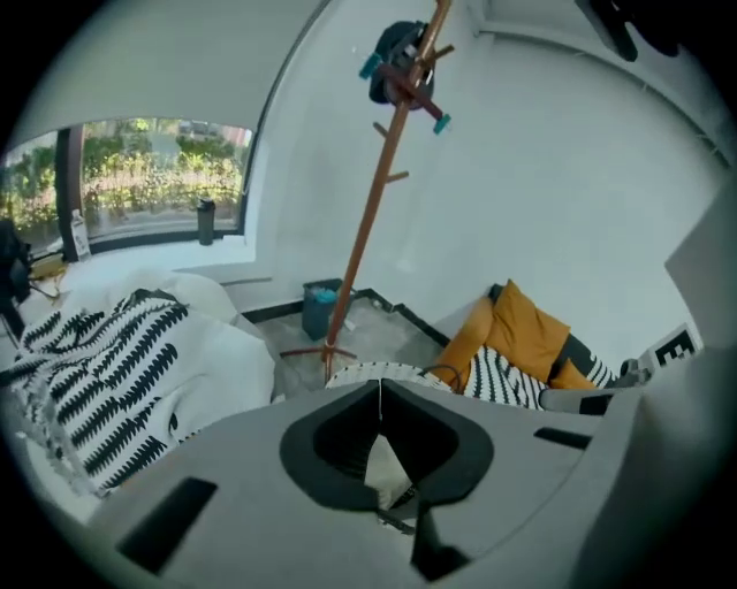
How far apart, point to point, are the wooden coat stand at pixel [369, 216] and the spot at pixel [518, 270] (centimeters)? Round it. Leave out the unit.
102
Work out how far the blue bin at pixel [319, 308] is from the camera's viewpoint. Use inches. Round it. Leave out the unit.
32
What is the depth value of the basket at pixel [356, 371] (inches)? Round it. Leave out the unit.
17
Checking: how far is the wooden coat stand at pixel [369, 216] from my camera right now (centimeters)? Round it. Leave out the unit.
43
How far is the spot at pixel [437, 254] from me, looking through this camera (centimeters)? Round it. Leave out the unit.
119
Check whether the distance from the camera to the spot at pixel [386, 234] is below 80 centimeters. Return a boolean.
False
